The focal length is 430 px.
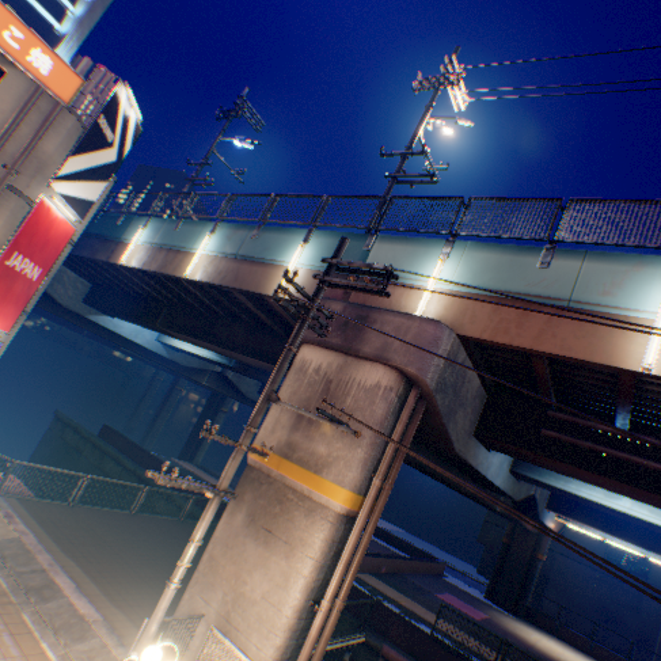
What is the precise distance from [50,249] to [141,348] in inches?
727

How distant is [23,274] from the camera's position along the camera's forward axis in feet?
50.7

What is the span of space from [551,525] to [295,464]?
26.5m

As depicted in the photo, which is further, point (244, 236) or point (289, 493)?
point (244, 236)

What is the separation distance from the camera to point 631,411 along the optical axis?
31.4 ft

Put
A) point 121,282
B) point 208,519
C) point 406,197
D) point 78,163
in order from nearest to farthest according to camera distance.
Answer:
point 208,519, point 406,197, point 78,163, point 121,282

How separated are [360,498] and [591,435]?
20.7ft

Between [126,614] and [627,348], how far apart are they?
1278cm

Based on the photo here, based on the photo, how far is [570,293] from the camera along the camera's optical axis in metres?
8.94

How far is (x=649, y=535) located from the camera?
68.4 ft

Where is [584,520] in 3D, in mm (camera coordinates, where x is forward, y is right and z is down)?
(22714, 14505, 10831)

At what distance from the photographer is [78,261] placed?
82.4 ft

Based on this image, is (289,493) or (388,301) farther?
(388,301)

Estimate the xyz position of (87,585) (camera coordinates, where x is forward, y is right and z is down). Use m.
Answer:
(11.13, -6.09, 6.49)

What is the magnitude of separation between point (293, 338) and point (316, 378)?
71.8 inches

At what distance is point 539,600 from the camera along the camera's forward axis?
41.6m

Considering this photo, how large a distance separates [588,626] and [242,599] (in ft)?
138

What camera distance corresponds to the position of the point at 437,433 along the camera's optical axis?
434 inches

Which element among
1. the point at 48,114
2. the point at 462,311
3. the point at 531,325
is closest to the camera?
the point at 531,325

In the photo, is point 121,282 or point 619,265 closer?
point 619,265

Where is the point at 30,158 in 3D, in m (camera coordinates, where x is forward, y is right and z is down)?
(13.98, -8.61, -4.93)

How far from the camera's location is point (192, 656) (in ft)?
29.5

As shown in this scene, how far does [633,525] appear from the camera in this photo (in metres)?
21.4
